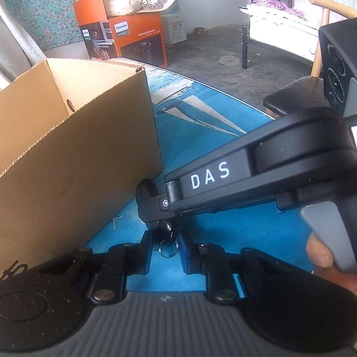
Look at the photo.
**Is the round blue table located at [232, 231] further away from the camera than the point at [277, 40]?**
no

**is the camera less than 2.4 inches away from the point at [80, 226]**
no

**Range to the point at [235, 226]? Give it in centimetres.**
About 16.5 centimetres from the camera.

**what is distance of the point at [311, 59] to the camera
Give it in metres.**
Close to 0.922 metres.

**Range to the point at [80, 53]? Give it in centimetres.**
Depth: 150.8 centimetres.

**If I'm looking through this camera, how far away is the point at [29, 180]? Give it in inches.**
Maybe 3.3 inches.

